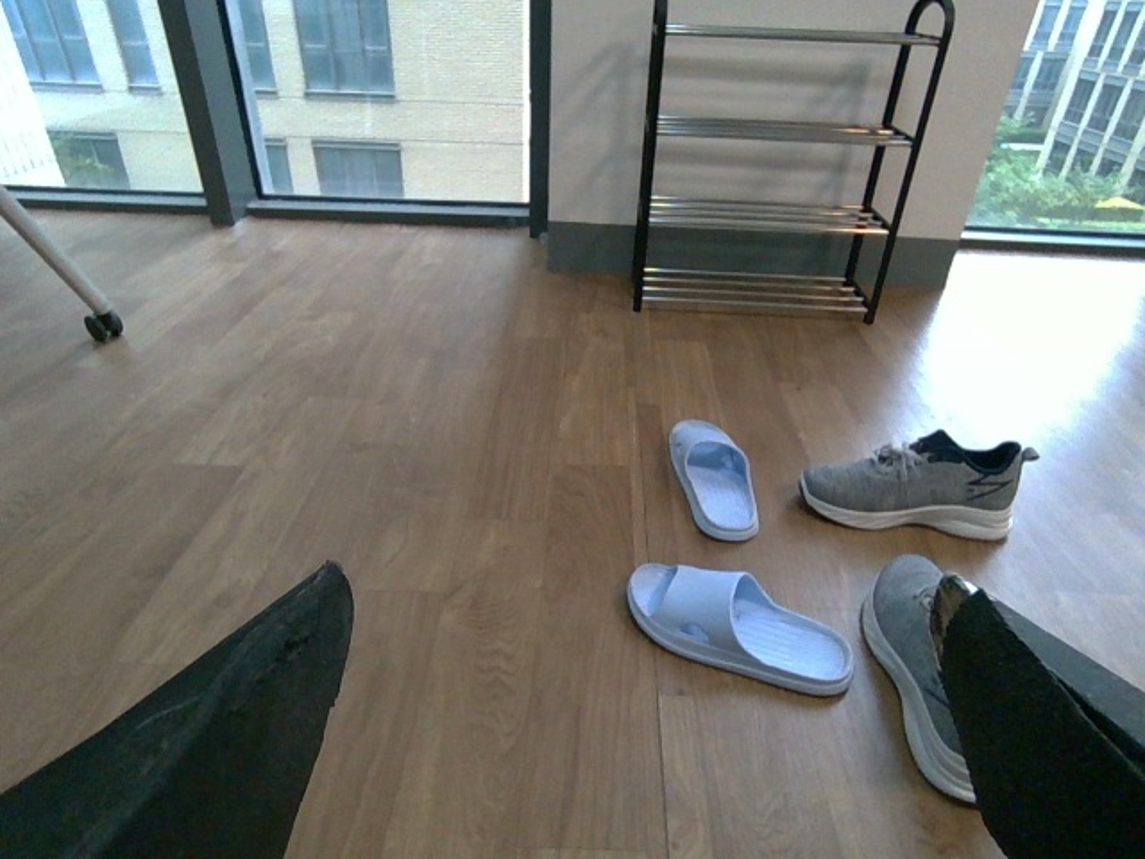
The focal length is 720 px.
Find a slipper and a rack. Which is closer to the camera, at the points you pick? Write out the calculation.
Slipper: at (709, 616), depth ≈ 70.7 cm
Rack: at (657, 285), depth ≈ 159.6 cm
Comparison: 70.7 < 159.6
Closer: slipper
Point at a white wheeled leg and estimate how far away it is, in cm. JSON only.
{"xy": [104, 326], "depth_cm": 134.2}
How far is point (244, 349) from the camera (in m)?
1.310
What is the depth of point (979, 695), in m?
0.088
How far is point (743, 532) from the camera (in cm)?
86.3
